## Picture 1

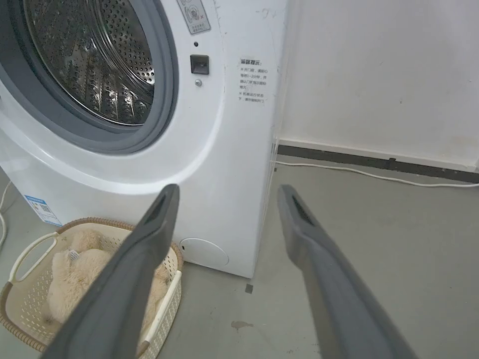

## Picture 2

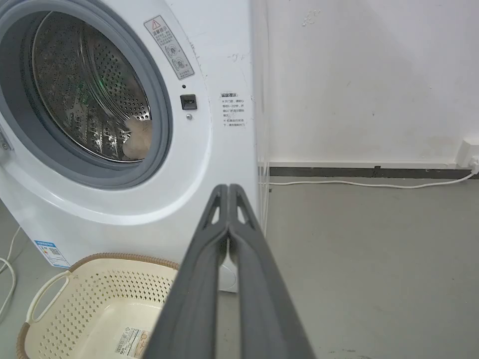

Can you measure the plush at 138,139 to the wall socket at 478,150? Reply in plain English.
Roughly 106.1 centimetres in a straight line.
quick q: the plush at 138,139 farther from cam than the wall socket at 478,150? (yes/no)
no
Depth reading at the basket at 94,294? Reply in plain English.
Somewhere near 56.1 centimetres.
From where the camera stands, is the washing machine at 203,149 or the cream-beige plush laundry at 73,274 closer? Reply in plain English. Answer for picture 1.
The washing machine is nearer the lens.
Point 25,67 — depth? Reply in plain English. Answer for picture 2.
That's 41.9 centimetres.
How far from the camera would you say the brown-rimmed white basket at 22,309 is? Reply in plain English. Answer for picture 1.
Looks like 40.7 centimetres.
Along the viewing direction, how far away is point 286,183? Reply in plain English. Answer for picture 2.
97.5 centimetres or so.
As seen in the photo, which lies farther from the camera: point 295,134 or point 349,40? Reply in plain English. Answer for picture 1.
Probably point 295,134.
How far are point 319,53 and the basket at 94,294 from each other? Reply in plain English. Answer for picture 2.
Straight line: 90.3 centimetres.
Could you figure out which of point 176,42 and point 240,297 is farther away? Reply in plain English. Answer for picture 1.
Point 240,297 is farther.
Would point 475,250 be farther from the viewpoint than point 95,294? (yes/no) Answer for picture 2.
yes
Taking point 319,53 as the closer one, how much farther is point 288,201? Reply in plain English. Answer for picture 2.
14.8 centimetres, approximately.
